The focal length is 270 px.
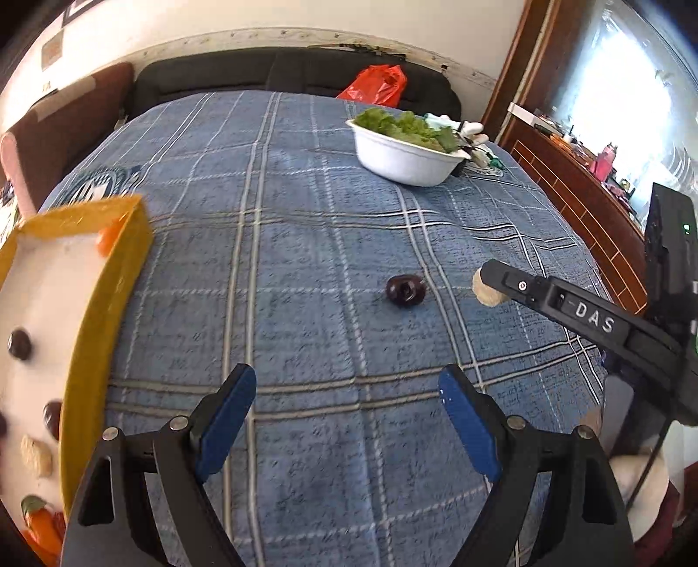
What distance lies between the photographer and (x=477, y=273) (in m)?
0.181

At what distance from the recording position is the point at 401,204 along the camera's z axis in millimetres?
256

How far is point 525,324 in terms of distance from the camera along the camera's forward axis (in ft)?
0.678

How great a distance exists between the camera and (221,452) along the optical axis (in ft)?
0.235

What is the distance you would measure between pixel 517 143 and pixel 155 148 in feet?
4.759

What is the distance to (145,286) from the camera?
0.161 metres

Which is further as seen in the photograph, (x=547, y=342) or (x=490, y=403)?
(x=547, y=342)

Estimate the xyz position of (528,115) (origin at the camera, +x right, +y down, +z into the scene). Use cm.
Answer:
(82.9, -81.8, 82.0)

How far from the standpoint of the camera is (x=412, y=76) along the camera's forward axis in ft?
3.396

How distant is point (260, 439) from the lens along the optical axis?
0.124 meters

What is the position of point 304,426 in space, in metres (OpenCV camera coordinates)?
(-0.024, 0.073, 0.134)

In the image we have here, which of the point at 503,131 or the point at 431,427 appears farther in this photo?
the point at 503,131

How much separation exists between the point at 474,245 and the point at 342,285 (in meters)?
0.142

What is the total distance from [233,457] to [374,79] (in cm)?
115.9

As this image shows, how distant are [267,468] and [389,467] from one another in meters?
0.067

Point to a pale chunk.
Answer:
(35, 455)

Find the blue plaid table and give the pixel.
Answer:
(305, 244)

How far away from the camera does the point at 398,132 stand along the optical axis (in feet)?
0.837
